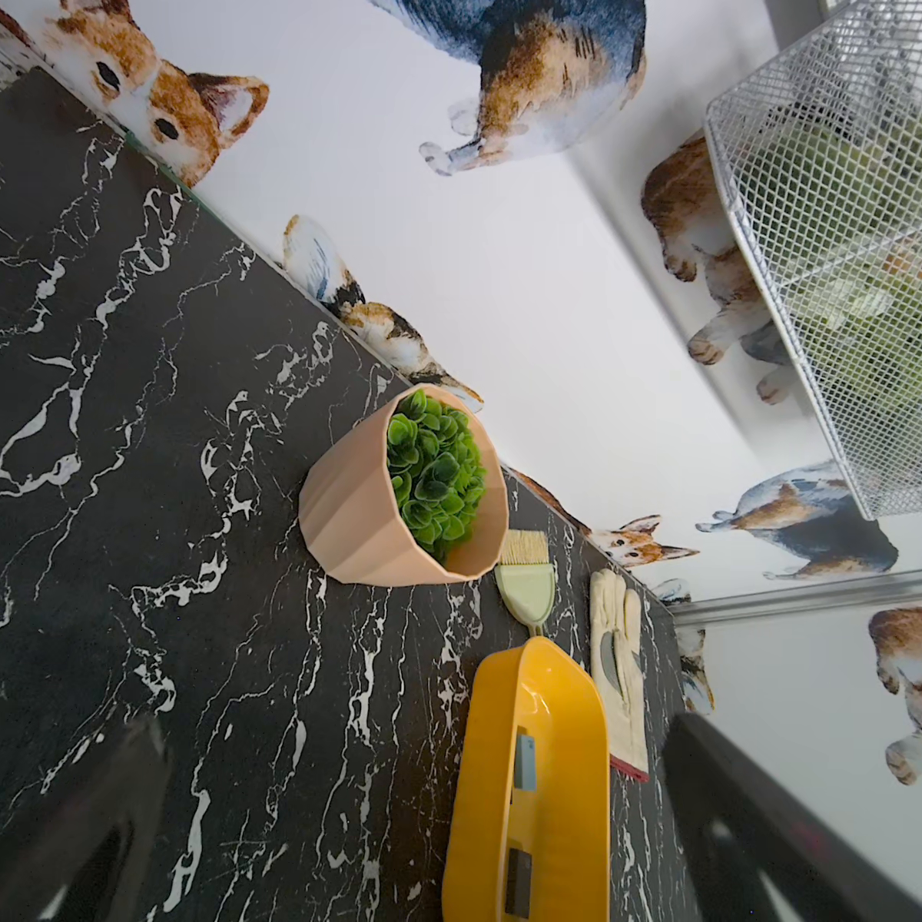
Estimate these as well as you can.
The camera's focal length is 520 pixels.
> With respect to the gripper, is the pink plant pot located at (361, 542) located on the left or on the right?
Left.
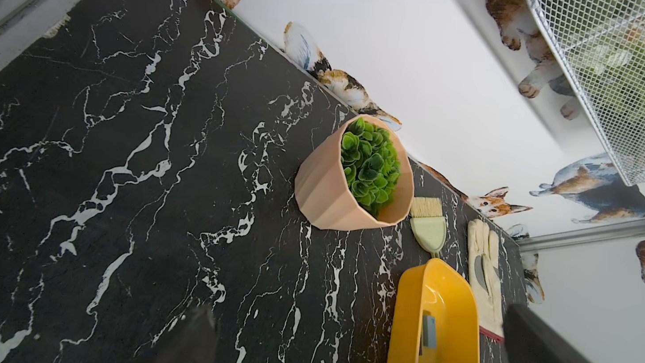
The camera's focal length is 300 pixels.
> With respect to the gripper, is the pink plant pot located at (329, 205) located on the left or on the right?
Left.
